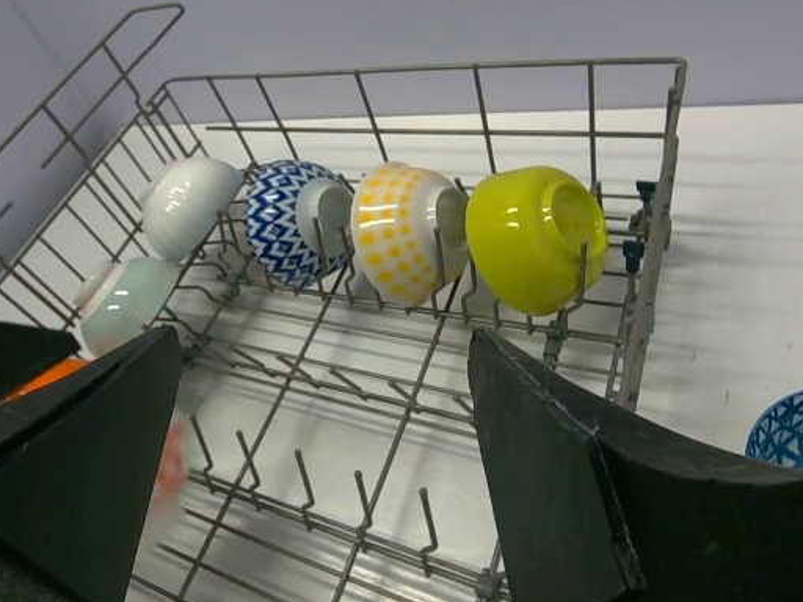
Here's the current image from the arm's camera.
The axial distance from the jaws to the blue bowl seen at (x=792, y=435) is 77 mm.
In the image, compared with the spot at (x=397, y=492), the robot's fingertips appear higher.
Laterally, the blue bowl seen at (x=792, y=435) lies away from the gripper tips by 272 mm right.
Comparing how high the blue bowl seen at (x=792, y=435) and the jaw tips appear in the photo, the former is lower.
